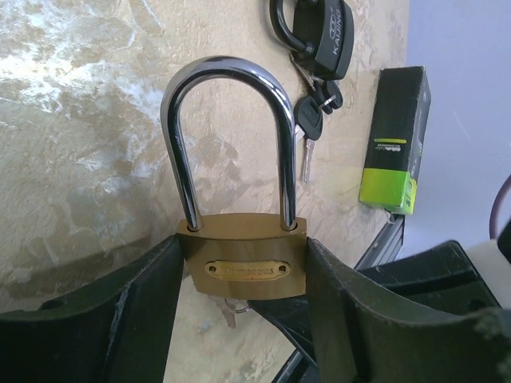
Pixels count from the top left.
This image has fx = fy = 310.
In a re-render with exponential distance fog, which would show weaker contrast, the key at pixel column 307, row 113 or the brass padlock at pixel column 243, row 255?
the key
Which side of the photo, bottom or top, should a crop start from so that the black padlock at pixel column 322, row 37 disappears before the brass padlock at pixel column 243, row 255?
top
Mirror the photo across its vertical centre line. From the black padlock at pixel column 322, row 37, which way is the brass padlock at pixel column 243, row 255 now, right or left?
right
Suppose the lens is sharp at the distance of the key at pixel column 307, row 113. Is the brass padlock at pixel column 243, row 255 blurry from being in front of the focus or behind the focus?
in front of the focus
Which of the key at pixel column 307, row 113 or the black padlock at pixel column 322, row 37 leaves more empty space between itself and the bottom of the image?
the black padlock
